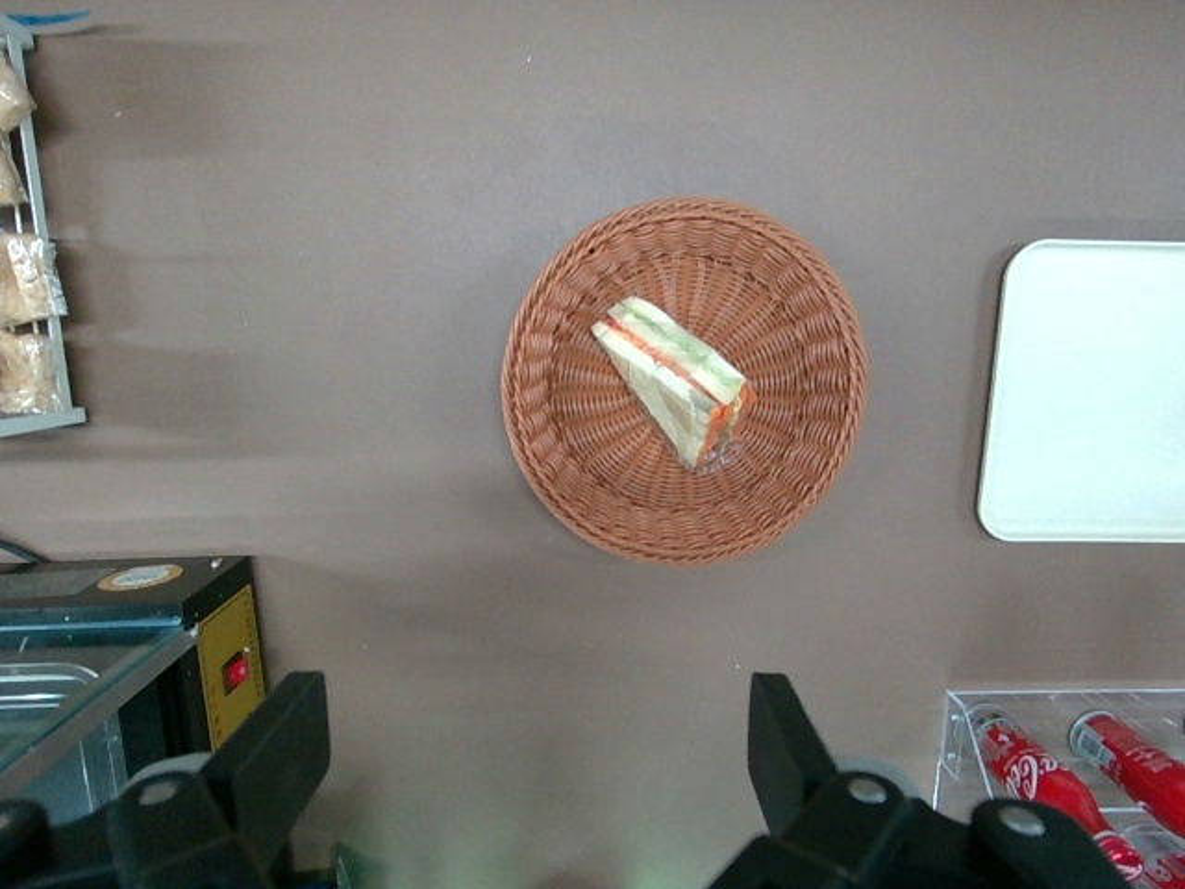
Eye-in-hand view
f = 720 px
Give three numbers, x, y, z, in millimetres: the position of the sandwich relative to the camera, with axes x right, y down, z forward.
[54, -55, 526]
